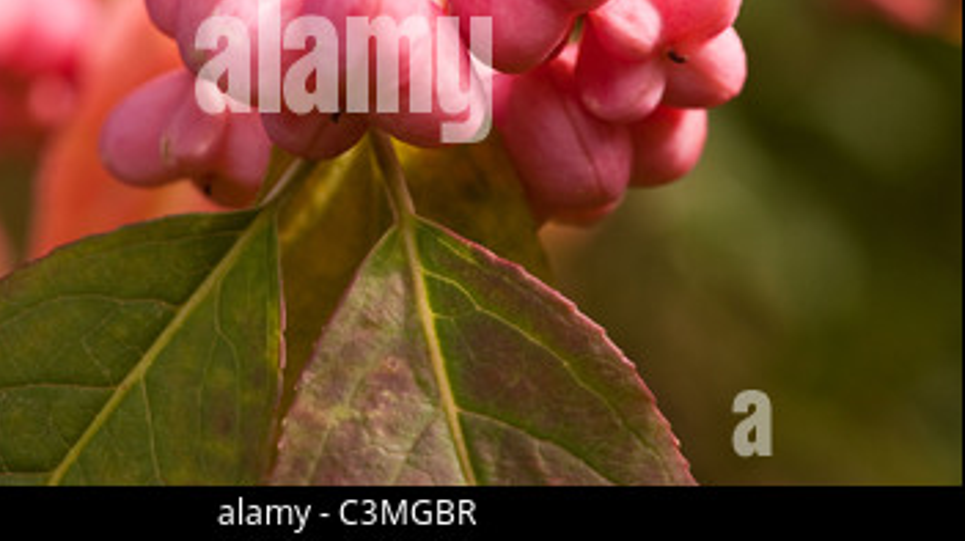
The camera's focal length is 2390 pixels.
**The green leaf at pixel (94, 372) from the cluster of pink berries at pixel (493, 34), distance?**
3.4 cm

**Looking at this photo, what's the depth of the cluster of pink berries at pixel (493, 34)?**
15.2 cm

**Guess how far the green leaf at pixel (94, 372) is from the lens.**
15.7 cm

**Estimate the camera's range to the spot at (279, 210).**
16.3 cm

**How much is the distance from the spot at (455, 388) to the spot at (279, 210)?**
1.9 cm

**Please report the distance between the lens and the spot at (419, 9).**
15.0 cm

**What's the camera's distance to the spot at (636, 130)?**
16.5 cm

